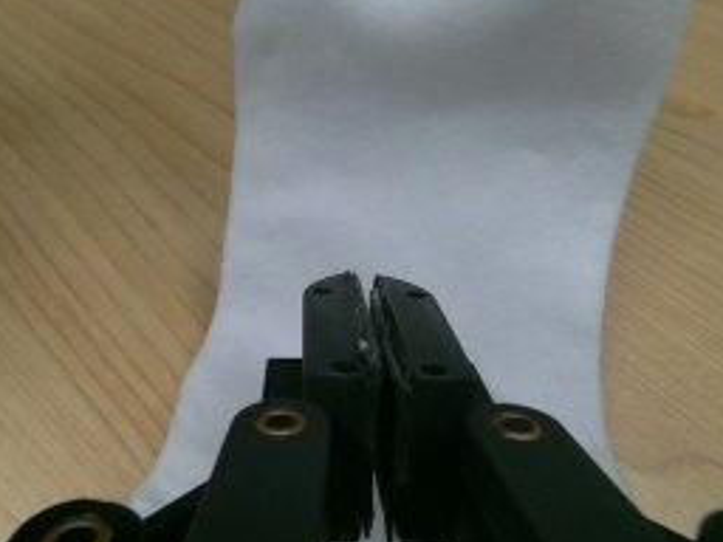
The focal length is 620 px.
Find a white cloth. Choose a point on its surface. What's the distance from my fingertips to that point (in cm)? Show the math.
Where the fingertips would meet: at (361, 343), depth ≈ 11.2 cm
White cloth: at (447, 88), depth ≈ 18.4 cm
Forward = object depth - fingertip depth = 18.4 - 11.2 = 7.2 cm
Right of the fingertips ≈ 3.2 cm
Down from the fingertips ≈ -7.2 cm
Straight-line distance = √(forward² + right² + down²) = √(7.2² + 3.2² + (-7.2)²) = 10.7 cm
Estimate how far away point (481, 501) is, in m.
0.068
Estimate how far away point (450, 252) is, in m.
0.153
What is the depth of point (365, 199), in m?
0.164
